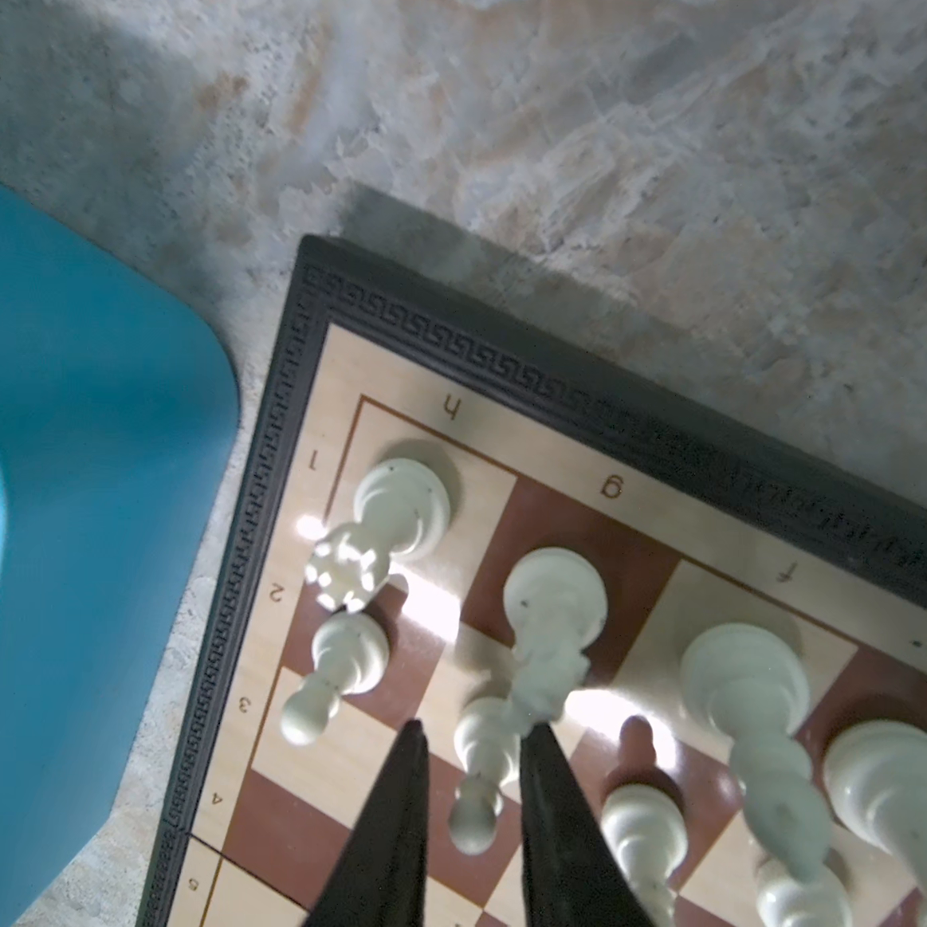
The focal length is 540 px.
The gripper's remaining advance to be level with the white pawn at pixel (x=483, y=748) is 0.6 cm.
